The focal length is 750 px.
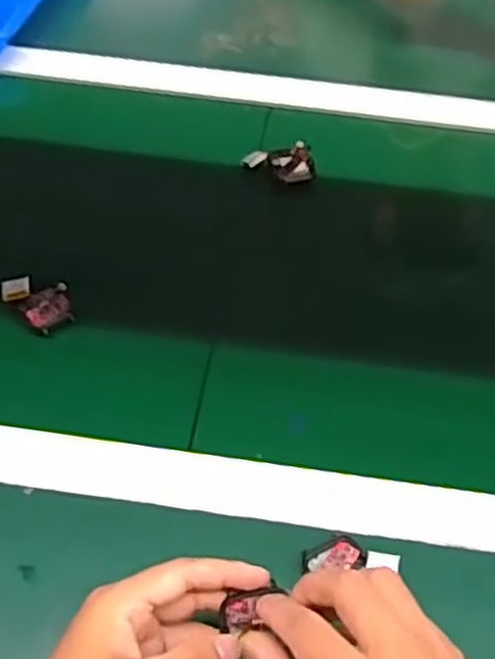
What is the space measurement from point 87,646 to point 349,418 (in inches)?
13.96

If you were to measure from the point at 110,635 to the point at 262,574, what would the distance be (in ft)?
0.27

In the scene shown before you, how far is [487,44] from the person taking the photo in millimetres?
1020

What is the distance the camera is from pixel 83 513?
461mm

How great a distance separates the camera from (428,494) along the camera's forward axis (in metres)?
0.54

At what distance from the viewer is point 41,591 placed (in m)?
0.43

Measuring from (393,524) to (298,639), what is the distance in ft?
0.56

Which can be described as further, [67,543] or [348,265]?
[348,265]

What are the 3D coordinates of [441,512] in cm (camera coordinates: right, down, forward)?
(13.4, 12.7, 50.1)

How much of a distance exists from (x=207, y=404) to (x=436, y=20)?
2.250ft

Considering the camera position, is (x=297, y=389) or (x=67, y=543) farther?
(x=297, y=389)

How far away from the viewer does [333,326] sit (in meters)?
1.29

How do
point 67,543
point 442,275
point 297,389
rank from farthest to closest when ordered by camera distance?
1. point 442,275
2. point 297,389
3. point 67,543

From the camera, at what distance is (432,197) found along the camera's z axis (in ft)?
3.80

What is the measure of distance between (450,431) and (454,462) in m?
0.03

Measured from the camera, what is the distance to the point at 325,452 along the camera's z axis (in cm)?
63.9

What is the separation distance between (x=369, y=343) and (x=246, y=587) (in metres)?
0.92

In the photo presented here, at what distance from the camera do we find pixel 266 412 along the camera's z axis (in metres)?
0.64

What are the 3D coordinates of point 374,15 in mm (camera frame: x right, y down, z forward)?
(145, -351, 910)

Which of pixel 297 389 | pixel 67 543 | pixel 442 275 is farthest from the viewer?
pixel 442 275

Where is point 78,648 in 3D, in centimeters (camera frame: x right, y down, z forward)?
(-7.9, 14.8, 33.1)

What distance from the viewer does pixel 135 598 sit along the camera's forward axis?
1.143 ft

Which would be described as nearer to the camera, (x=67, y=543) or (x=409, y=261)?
(x=67, y=543)
